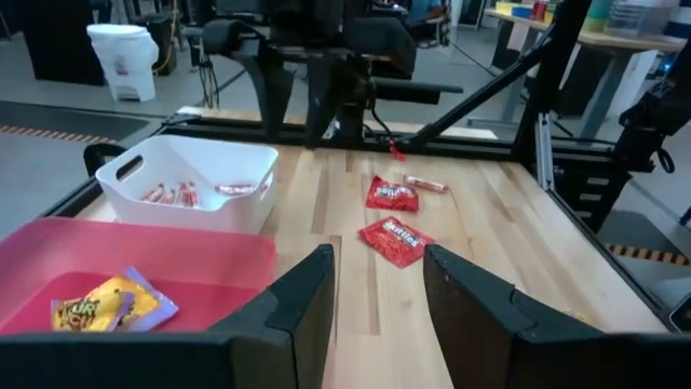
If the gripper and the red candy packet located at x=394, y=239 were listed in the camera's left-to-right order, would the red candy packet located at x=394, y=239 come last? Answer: yes
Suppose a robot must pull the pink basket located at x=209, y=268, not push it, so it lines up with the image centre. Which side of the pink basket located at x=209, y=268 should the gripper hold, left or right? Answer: right
